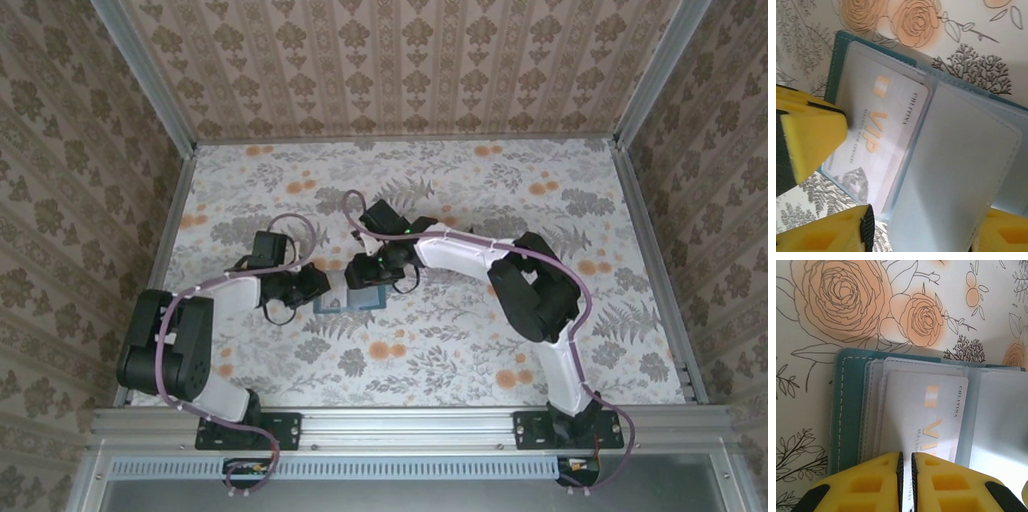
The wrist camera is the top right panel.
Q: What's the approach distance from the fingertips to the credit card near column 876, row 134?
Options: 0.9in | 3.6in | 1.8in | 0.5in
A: 1.8in
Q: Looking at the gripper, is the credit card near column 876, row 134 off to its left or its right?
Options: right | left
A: left
